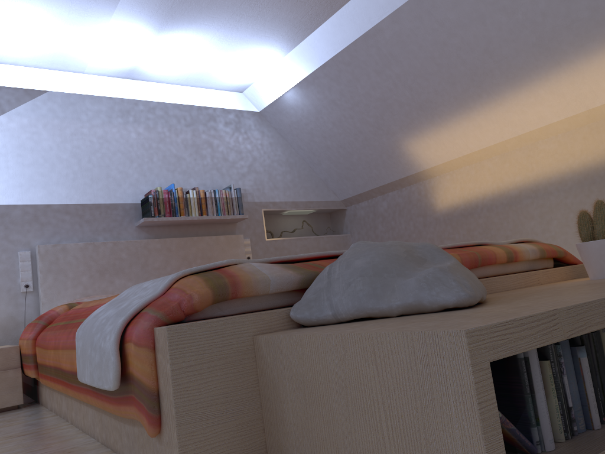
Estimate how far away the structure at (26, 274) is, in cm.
372.9
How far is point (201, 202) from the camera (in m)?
4.378
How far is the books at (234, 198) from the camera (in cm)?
462.3
